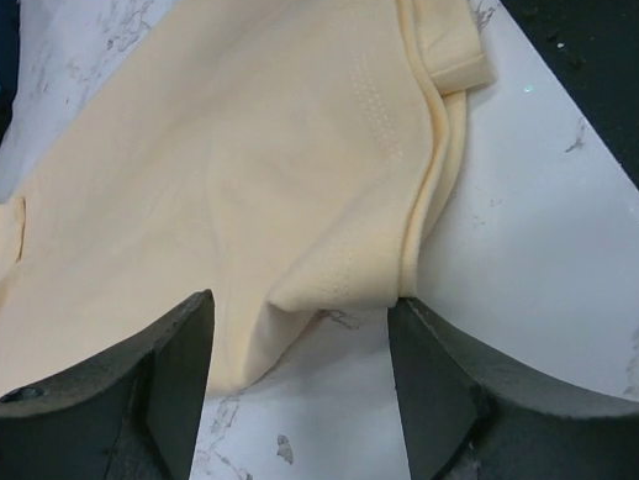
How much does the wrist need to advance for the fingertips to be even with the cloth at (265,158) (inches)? 2.9
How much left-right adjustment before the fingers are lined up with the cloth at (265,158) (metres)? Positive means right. -0.015
